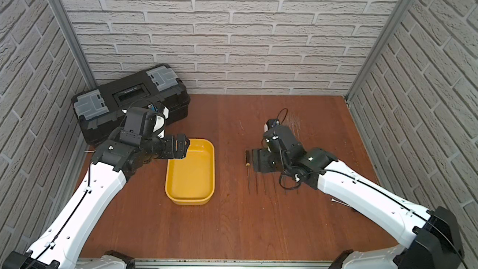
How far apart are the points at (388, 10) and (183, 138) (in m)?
0.872
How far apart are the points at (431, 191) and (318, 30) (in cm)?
65.4
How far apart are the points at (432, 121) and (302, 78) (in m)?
0.510
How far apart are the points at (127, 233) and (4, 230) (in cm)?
32.3
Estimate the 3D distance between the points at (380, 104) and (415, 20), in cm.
32.1
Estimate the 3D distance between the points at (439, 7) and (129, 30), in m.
1.017
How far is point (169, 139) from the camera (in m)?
0.678
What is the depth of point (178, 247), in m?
0.824
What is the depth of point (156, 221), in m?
0.870
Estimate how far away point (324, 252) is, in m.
0.817
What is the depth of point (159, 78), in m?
1.042
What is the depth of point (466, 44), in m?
0.698
